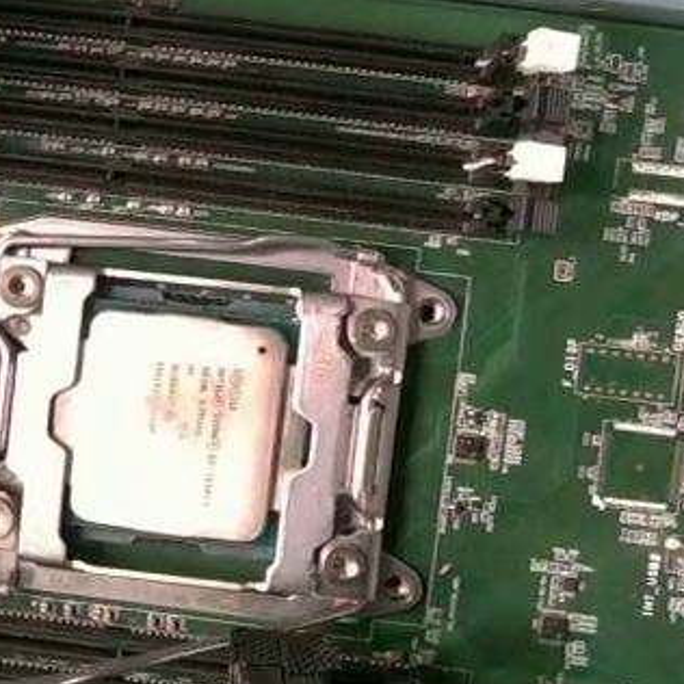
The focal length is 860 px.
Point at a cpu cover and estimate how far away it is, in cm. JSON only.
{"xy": [343, 421], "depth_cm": 16.6}
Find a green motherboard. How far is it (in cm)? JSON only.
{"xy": [607, 314], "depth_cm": 17.1}
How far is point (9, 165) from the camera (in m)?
0.173
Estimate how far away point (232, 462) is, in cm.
16.5
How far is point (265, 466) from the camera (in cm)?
16.5
